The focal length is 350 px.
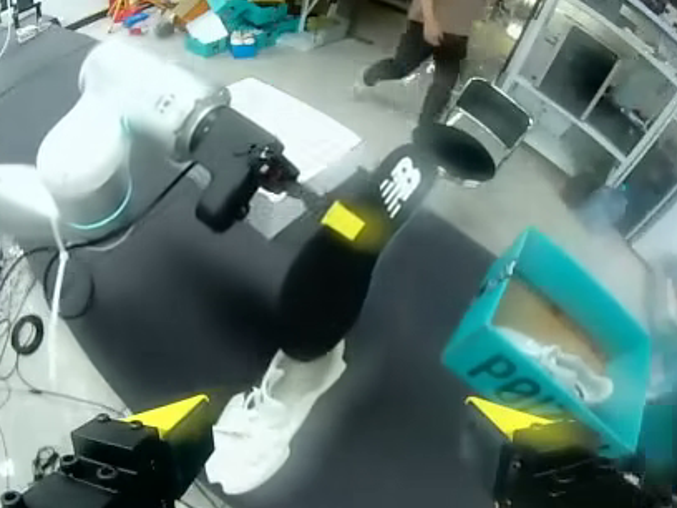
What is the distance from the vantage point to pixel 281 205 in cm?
61.4

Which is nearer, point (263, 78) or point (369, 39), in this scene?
point (263, 78)

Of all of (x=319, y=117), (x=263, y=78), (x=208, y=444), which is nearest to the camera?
(x=208, y=444)

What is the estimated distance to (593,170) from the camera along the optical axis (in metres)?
2.39

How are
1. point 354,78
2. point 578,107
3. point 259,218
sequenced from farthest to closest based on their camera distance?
point 354,78, point 578,107, point 259,218

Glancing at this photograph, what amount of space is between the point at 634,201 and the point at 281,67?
10.305 ft

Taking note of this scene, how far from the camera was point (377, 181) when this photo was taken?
1.131 feet

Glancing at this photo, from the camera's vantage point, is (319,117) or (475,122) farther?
(475,122)

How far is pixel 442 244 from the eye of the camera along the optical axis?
0.74m

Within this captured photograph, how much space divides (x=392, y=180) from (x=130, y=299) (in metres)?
0.48

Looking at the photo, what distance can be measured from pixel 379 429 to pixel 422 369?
0.13 metres

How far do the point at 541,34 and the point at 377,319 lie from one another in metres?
2.75

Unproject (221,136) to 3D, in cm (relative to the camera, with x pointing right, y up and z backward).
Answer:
(-11.1, 11.2, -30.8)

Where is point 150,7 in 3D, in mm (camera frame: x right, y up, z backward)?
(-2432, 3251, -3225)

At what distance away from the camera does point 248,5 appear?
8.283 feet

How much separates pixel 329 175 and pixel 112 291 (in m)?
0.48

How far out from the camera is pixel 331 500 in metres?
0.42

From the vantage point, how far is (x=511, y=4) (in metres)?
4.05

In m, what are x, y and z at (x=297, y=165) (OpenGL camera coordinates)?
(-0.077, 0.169, -0.652)

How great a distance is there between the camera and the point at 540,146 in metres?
2.44

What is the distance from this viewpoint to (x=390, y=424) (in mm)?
504

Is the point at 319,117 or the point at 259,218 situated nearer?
the point at 259,218

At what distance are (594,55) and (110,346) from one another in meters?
2.95
